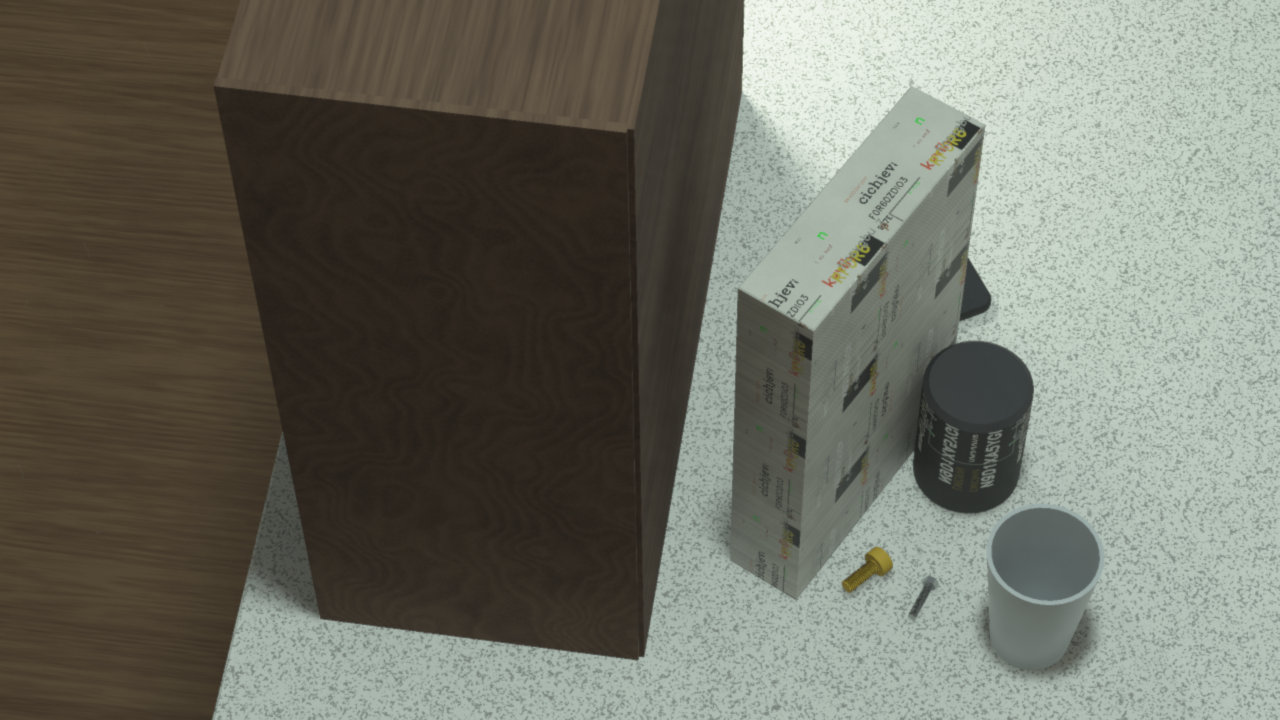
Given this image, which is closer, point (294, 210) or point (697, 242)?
point (294, 210)

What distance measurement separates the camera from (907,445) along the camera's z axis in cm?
205.5

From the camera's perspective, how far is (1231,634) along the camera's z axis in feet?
6.54

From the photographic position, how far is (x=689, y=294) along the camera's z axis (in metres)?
2.00

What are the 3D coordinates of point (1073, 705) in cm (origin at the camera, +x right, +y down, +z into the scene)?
(28.6, 22.8, 196.4)

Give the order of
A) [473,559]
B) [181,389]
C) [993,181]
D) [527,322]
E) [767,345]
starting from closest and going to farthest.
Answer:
[527,322]
[767,345]
[473,559]
[993,181]
[181,389]

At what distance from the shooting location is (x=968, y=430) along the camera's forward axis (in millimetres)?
1960

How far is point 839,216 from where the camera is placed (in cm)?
179.6

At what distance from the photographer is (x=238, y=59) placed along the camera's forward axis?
155.6 centimetres

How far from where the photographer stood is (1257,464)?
2.07 m

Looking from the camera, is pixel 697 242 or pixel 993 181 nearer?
pixel 697 242

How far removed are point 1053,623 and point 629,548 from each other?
0.28 m

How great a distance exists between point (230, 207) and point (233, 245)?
4.9 cm

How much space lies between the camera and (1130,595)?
201.0 cm

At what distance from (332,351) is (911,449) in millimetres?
503

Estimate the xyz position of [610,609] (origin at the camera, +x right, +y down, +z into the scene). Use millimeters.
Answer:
(-19, 162, 1935)

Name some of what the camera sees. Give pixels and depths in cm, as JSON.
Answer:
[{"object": "bolt", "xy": [923, 595], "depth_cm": 200.4}, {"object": "box", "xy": [848, 338], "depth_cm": 181.5}]

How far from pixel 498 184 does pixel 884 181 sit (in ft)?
1.06
